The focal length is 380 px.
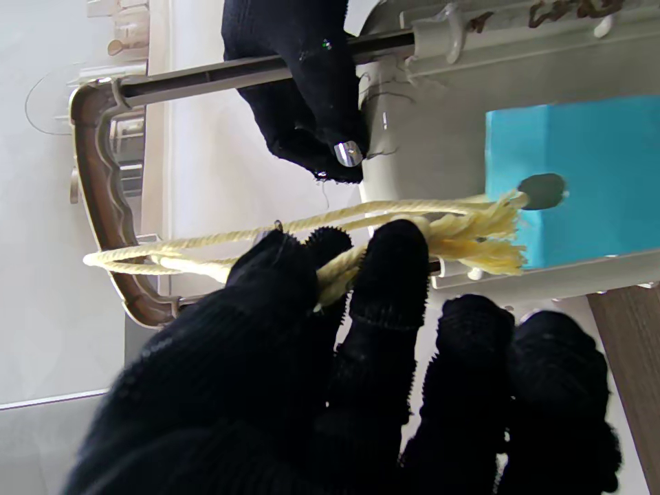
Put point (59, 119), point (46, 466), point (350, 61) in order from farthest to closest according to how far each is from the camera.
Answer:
point (59, 119) > point (46, 466) > point (350, 61)

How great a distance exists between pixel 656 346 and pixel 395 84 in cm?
35.8

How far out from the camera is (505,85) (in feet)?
0.621

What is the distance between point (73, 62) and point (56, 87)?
59 mm

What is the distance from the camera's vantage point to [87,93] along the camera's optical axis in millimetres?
179

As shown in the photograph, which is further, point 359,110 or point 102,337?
point 102,337

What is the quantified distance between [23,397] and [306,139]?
52.1 cm

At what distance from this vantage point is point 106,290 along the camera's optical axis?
0.530 meters

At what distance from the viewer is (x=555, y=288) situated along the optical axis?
214mm

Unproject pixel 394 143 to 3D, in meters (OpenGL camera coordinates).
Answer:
(0.035, 0.055, -0.202)

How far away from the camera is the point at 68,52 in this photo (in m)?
0.719

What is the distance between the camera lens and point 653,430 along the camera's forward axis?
1.152 ft

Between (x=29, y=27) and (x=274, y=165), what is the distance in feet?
2.043

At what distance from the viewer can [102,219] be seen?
0.628 feet

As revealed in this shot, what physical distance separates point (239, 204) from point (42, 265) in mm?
304

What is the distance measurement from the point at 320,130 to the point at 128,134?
1.694ft

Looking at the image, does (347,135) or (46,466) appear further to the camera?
(46,466)

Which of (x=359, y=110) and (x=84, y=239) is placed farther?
(x=84, y=239)

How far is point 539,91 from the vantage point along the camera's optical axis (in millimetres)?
188

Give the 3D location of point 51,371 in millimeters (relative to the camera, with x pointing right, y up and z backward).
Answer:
(-362, -162, -491)

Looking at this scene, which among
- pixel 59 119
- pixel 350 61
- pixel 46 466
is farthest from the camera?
pixel 59 119

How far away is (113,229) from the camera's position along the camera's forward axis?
0.636 feet

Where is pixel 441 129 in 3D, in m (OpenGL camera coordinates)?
(0.059, 0.061, -0.198)
